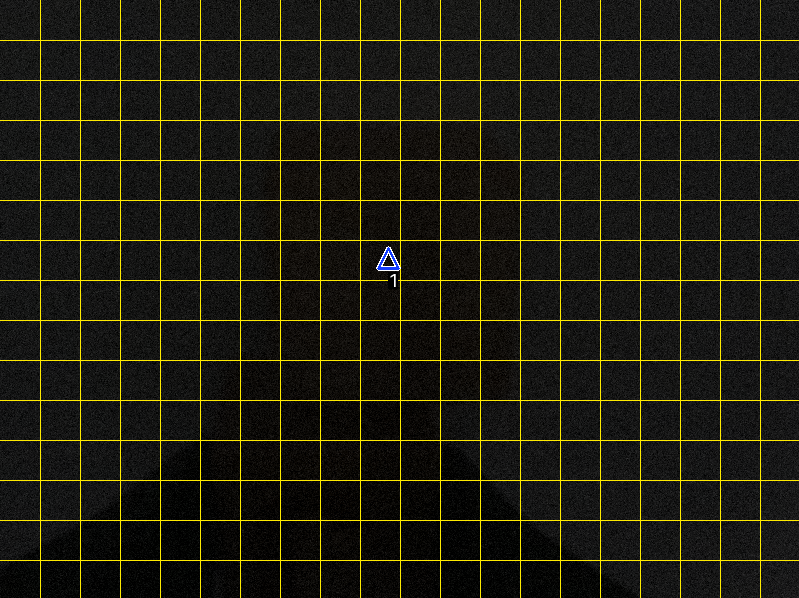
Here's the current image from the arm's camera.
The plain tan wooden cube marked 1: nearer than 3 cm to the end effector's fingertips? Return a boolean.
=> false
